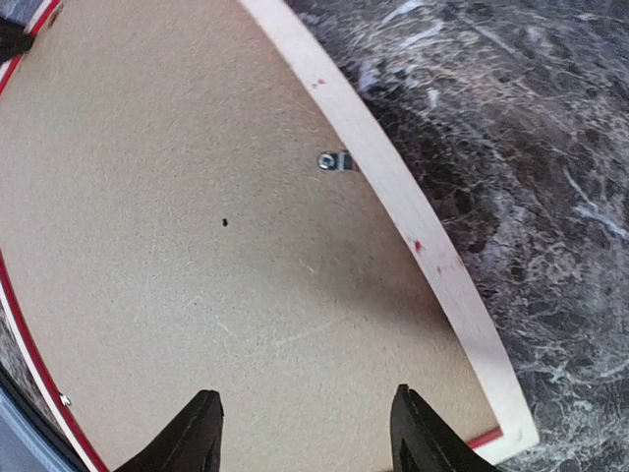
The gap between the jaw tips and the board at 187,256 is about 0.108m.
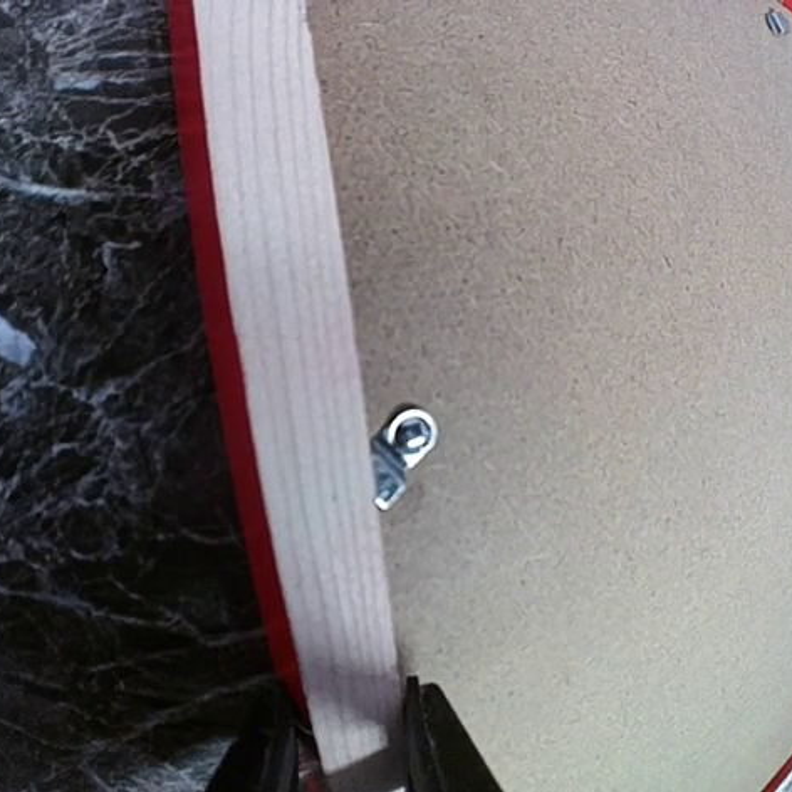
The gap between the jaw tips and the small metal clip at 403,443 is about 0.049m.
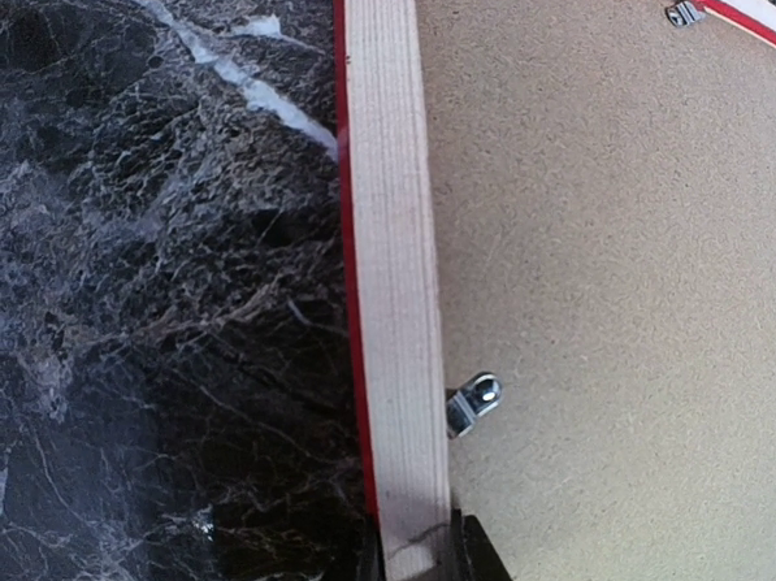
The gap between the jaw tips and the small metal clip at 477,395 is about 0.037m.
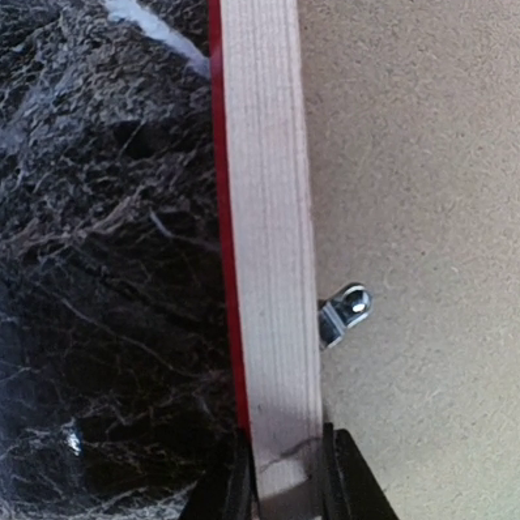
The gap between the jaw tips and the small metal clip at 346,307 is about 0.036m.
